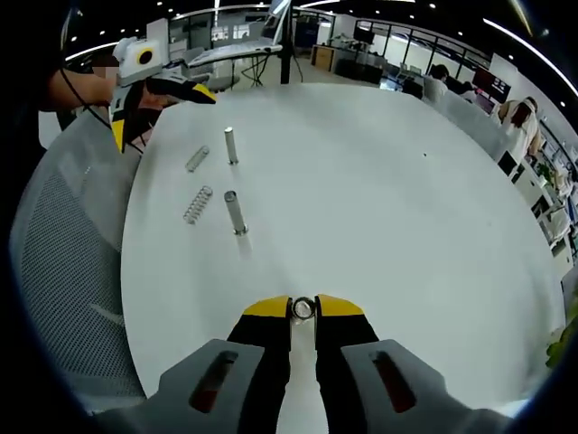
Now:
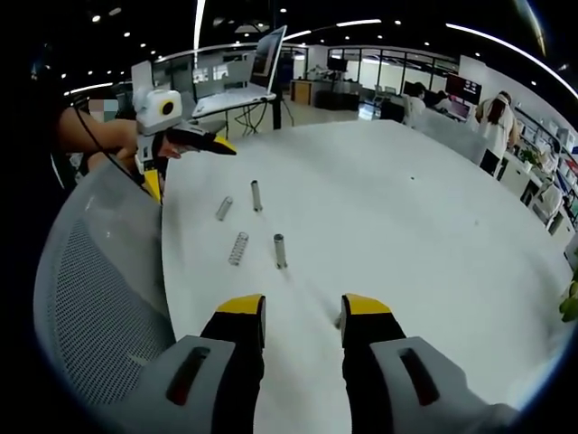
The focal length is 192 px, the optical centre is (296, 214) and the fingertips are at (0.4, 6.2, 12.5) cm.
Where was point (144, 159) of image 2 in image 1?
[114, 110]
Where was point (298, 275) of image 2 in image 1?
[258, 243]
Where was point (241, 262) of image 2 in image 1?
[197, 221]
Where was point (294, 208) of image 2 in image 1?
[275, 164]
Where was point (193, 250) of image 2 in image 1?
[155, 203]
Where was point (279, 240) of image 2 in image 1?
[231, 199]
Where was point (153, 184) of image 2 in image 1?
[117, 135]
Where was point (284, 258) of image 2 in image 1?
[241, 221]
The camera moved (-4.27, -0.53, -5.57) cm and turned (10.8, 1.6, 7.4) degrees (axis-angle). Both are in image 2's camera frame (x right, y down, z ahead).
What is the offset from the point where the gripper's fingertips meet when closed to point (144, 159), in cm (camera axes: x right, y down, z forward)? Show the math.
Same point in image 1: (114, 110)
Lens distortion: too large to triangulate
Estimated depth ≈ 19.8 cm
Right of the camera ≈ -21.6 cm
Down from the camera ≈ -7.7 cm
Offset = (right, down, depth) - fingertips = (-21.6, -7.7, 19.8) - (0.4, 6.2, 12.5) = (-22.0, -13.9, 7.3) cm
Between the fingers? no
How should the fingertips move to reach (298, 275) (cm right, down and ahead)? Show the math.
Same point in image 1: (258, 243)
Lens distortion: small
Without the rotation = (258, 243) rotated by (-10.8, -1.6, -7.4) degrees = (257, 287)
Shift in x = 257 - 298 = -41 px
Pixels from centre = 257 - 296 = -39 px
Depth = (focal length * move right - pixels from centre * move ahead) / shift = (192 * (-4.27) - (-39) * (-5.57)) / (-41) = (-819.84 - 217.23) / (-41) = -1037.07 / (-41) = 25.3 cm
Right of the camera ≈ 0.2 cm
Down from the camera ≈ 8.4 cm
Offset = (right, down, depth) - fingertips = (0.2, 8.4, 25.3) - (0.4, 6.2, 12.5) = (-0.2, 2.2, 12.8) cm
Between the fingers? no
